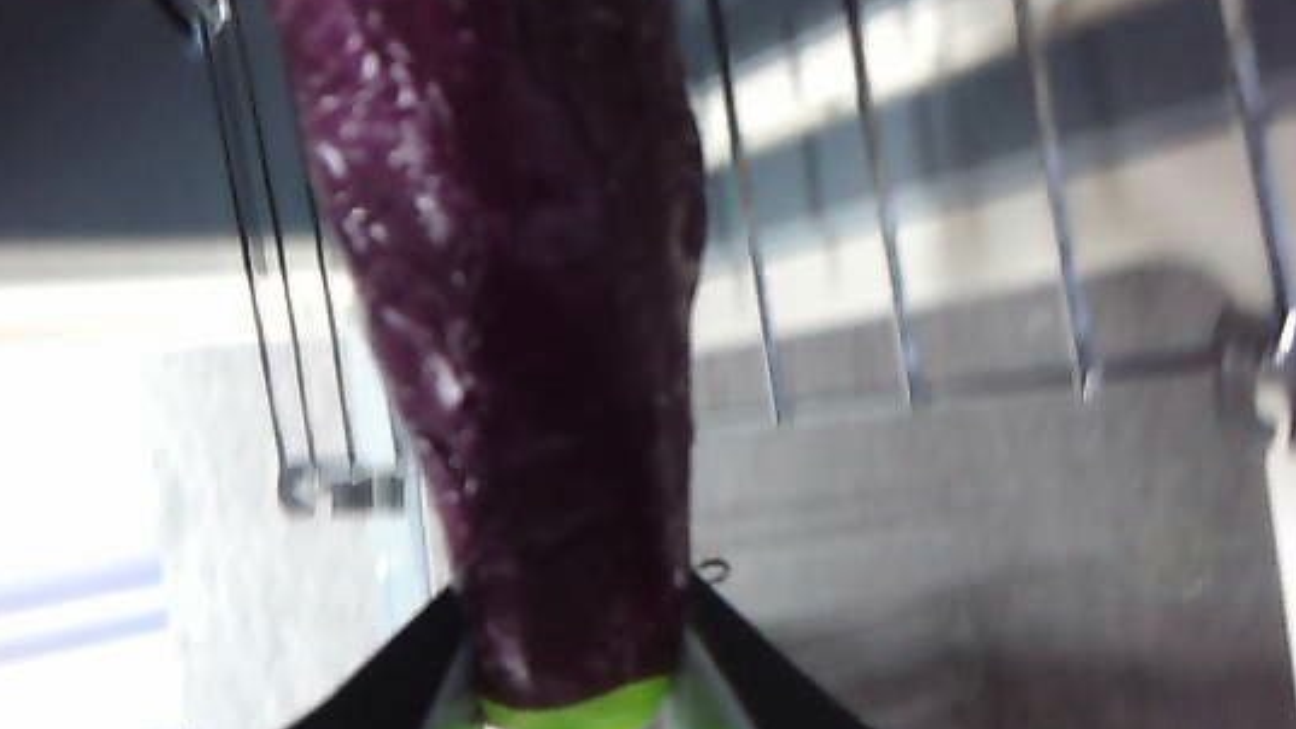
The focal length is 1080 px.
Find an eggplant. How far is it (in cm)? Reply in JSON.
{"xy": [493, 298], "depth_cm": 9.2}
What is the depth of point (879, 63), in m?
0.18
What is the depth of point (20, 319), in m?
0.29
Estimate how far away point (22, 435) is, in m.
1.13
